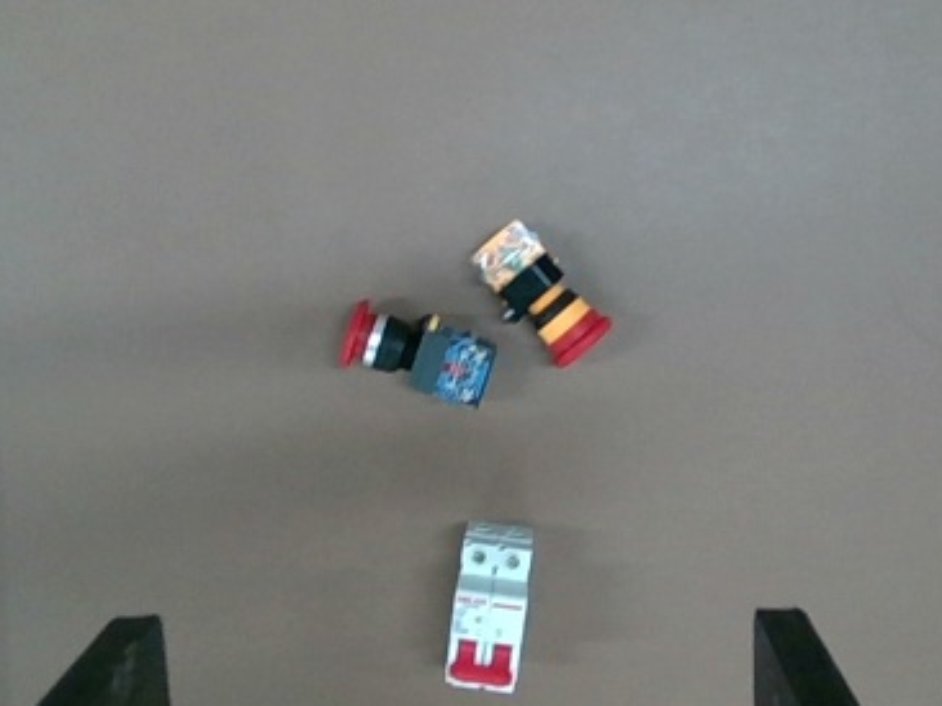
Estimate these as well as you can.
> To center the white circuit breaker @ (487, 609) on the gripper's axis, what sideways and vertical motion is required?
left: 5 mm, then down: 146 mm
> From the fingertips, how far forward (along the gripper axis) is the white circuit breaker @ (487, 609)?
311 mm
